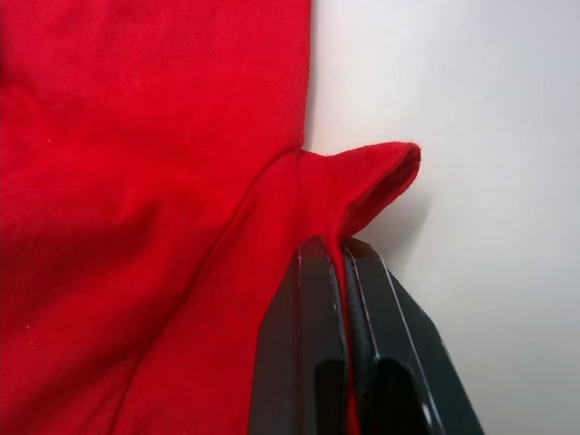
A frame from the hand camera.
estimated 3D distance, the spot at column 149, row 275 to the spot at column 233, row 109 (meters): 0.062
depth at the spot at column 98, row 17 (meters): 0.147
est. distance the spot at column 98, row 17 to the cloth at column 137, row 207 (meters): 0.097
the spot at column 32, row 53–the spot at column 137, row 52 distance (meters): 0.051
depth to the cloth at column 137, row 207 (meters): 0.105
